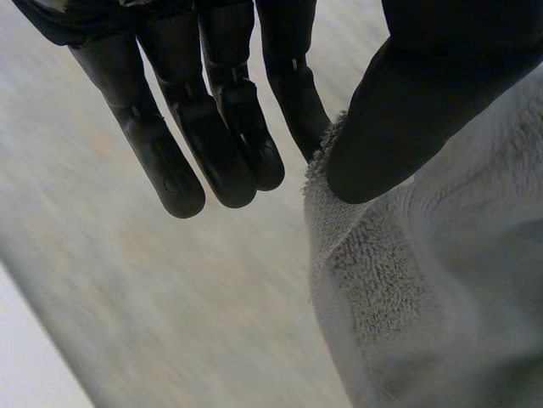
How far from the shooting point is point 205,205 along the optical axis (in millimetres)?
529

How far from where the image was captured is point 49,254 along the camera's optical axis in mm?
511

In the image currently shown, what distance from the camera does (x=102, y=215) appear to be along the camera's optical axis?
0.522m

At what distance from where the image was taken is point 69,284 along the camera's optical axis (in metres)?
0.505

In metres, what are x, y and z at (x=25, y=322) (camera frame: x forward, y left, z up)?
(0.478, 0.357, -0.167)

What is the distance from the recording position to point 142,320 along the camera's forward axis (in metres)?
0.499

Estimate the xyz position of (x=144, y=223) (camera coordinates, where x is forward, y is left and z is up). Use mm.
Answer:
(521, 200, -27)

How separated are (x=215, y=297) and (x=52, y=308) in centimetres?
24.6

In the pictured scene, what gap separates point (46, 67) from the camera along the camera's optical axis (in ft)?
1.815

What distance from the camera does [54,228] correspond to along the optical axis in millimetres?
517

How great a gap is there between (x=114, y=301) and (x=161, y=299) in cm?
7.2

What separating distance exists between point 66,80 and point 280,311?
1.692 ft

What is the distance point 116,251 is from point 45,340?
0.513ft

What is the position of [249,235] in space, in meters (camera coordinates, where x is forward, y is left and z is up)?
(0.523, 0.037, -0.044)

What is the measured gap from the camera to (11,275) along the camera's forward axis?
506 mm

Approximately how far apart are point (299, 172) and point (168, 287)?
0.893 ft

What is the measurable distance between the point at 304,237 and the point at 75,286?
1.179 ft

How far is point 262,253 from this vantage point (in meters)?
0.519
